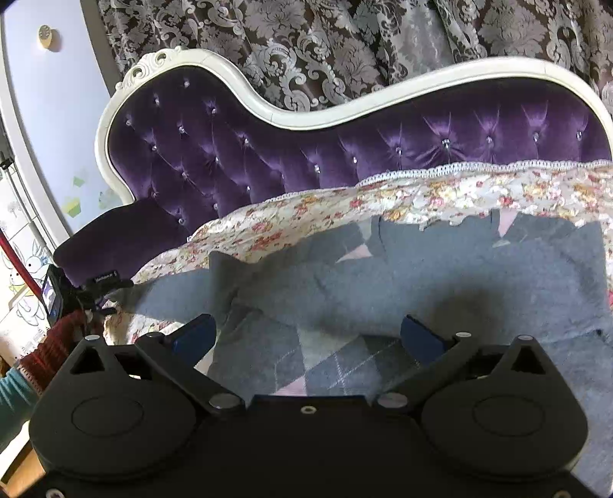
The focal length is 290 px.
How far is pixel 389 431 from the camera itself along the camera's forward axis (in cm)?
4.8

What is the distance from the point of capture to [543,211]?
0.266 meters

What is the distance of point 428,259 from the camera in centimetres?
27.7

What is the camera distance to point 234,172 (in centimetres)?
65.5

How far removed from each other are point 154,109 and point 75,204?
0.392 metres

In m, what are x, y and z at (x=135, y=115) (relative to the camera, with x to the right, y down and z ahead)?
(-0.466, -0.363, 0.594)

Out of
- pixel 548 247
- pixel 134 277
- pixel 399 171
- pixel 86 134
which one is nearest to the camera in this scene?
pixel 548 247

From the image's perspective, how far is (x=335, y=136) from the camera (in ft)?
1.801

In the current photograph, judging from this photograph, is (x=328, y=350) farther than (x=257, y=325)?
No

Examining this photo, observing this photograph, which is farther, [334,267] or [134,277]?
[134,277]

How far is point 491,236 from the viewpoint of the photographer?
10.40 inches

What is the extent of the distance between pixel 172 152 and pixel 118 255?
290 mm

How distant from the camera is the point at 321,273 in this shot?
327mm

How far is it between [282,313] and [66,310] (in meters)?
0.335

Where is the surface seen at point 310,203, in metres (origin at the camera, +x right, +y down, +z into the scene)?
(0.001, -0.089, 0.512)

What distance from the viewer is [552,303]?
16.5cm

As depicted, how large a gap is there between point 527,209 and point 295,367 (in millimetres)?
329

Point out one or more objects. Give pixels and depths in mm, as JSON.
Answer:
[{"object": "purple tufted sofa", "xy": [345, 153], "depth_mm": 550}, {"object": "grey sweater", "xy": [441, 275], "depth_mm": 252}, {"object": "floral cover", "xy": [422, 199], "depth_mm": 384}]
